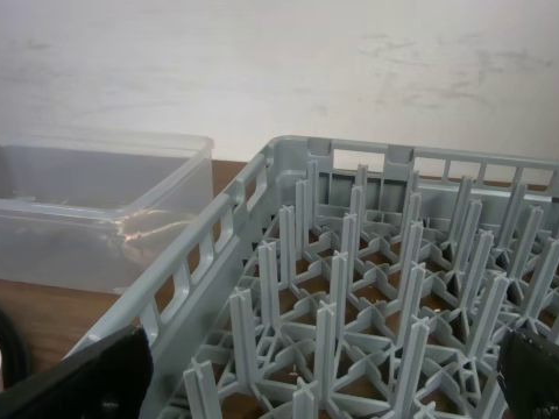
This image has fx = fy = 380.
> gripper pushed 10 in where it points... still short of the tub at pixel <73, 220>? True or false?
false
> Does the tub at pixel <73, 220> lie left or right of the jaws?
left
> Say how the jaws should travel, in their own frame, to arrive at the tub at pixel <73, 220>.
left: 7.9 in, down: 2.4 in, forward: 7.6 in
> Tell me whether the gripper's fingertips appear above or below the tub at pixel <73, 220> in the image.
below
